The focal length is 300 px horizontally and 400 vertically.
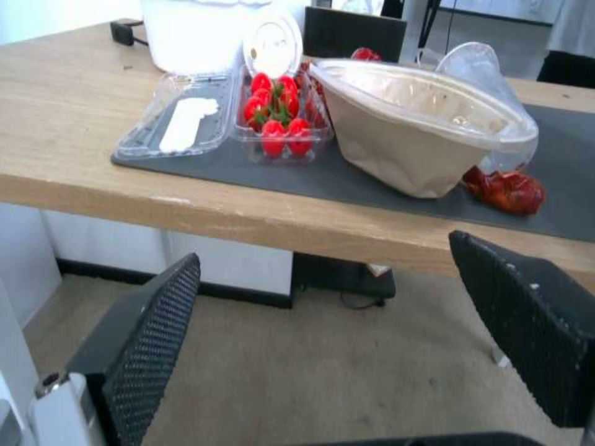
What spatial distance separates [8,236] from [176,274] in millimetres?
1139

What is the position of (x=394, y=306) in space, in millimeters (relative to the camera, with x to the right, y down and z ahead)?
(381, 237, 1208)

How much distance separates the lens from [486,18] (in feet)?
7.774

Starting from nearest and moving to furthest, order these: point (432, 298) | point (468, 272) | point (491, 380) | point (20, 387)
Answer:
point (468, 272) → point (20, 387) → point (491, 380) → point (432, 298)

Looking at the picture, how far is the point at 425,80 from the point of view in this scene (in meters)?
0.314

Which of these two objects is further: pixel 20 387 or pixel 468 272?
pixel 20 387

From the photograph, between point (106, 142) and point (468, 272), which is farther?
point (106, 142)

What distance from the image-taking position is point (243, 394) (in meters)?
0.892

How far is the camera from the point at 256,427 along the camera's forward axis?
0.833 m

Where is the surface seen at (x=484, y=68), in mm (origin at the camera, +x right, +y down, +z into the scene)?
(211, -138, 340)

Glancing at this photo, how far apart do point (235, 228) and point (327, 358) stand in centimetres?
85.9

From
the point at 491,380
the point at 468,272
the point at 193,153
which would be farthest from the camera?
the point at 491,380

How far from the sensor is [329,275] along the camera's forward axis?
3.875ft

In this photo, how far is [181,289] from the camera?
0.333ft

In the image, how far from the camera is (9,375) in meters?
0.482

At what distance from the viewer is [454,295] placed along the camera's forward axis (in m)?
1.304

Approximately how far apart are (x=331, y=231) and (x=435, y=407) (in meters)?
0.921

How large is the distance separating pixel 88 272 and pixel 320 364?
35.71 inches

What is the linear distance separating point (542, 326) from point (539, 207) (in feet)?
0.776

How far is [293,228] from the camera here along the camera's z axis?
0.226 metres

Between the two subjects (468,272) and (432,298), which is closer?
(468,272)

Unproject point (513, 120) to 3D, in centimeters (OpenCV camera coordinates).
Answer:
(17.3, -6.6, 24.0)

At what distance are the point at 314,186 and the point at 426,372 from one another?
3.122 ft
